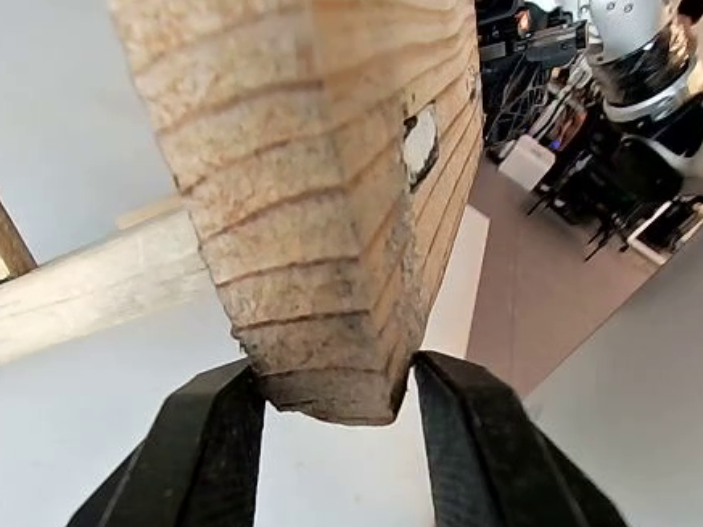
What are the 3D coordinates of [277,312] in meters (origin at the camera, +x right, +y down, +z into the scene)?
(-0.012, 0.008, 0.077)

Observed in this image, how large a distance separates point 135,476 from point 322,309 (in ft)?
0.116

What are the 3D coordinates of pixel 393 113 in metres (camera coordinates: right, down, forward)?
(0.007, -0.025, 0.087)

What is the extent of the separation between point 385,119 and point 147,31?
0.037 meters

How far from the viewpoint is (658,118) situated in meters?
0.400

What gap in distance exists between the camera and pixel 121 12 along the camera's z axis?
6.7 cm

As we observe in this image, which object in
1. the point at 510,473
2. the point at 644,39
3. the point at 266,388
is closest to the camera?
the point at 510,473

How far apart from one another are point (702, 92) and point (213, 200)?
1.462ft

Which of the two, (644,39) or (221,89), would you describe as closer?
(221,89)

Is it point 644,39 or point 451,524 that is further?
point 644,39

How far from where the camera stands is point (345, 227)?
7.0cm

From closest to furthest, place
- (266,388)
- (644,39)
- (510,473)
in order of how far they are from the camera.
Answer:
(510,473) → (266,388) → (644,39)

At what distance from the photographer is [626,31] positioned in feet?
1.210

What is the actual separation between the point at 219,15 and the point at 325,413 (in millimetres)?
62

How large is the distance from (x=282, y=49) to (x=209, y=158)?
0.017m

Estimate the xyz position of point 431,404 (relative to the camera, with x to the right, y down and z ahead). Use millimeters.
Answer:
(14, 24, 82)

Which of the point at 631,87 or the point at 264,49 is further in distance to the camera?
the point at 631,87

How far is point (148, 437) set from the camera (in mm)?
63

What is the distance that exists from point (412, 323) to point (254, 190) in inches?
1.58

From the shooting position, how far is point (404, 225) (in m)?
0.089

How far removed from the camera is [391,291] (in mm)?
82

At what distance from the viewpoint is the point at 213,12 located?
0.065 m

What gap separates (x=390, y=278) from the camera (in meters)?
0.082
